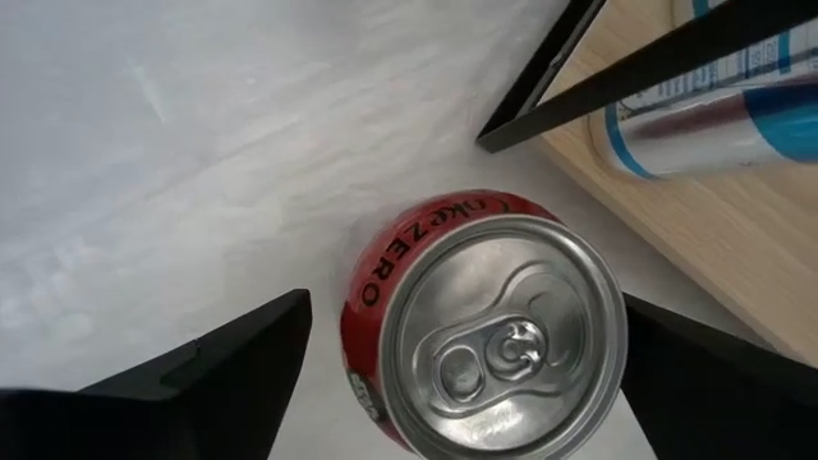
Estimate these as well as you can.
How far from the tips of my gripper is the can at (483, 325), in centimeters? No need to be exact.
3
